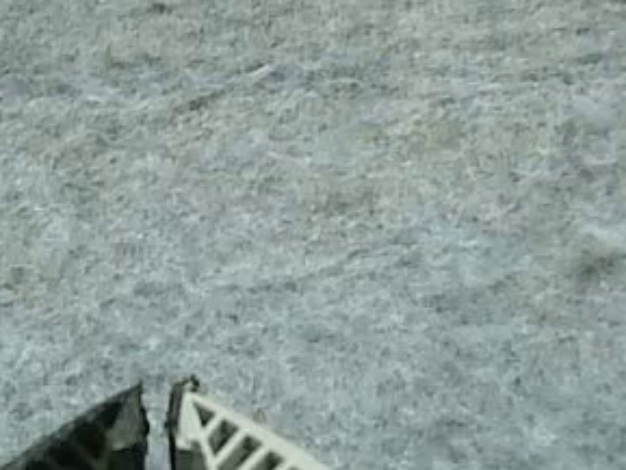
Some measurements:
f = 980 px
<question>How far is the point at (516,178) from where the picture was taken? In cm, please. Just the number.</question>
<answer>18.6</answer>
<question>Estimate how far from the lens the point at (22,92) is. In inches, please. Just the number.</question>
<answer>8.3</answer>
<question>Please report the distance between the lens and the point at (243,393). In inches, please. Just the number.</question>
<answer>6.9</answer>
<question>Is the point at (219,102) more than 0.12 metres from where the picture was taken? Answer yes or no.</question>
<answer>Yes.</answer>
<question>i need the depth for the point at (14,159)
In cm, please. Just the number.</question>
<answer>20.4</answer>
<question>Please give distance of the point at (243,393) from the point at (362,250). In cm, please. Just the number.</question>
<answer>3.5</answer>
